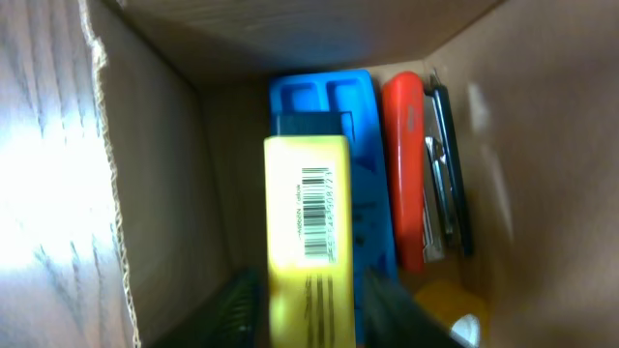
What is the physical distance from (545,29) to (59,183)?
0.23 m

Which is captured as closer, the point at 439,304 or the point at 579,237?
the point at 579,237

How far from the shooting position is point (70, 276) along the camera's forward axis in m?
0.16

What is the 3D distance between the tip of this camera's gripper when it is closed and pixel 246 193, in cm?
8.6

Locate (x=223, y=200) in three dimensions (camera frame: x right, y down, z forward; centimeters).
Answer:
(-4.5, 1.5, 16.9)

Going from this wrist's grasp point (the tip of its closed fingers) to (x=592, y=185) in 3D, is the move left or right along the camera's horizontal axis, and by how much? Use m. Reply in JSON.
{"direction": "right", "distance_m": 0.095}

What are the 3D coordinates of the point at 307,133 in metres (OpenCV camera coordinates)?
(0.000, -0.011, 0.089)

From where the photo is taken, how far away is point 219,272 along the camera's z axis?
14.4 cm

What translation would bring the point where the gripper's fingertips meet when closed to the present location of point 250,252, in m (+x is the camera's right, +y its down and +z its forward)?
(-0.031, 0.009, 0.077)

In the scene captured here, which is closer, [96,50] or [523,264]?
[96,50]

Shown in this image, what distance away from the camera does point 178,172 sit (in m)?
0.11

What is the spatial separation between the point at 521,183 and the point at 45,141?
0.23 m

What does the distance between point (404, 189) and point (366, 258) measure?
1.57 inches

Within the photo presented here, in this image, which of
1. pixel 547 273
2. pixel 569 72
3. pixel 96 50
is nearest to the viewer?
pixel 96 50

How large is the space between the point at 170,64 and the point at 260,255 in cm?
10.5

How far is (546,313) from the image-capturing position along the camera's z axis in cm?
13.0

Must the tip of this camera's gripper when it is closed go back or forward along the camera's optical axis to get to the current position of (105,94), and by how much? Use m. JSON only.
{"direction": "back", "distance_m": 0.026}

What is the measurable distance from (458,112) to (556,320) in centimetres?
10.1

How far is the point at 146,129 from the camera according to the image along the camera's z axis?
3.50 inches

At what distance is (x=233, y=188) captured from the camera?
17.0 cm

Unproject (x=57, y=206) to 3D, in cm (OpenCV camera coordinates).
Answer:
(-13.0, 1.8, 16.2)

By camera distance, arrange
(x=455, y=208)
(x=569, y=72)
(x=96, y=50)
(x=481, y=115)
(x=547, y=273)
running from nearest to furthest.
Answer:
(x=96, y=50) < (x=569, y=72) < (x=547, y=273) < (x=481, y=115) < (x=455, y=208)

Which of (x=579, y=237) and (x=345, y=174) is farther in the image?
(x=579, y=237)

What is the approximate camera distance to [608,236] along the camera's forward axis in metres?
0.10

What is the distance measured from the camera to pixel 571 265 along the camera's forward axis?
0.379 feet

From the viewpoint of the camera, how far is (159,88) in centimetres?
10.5
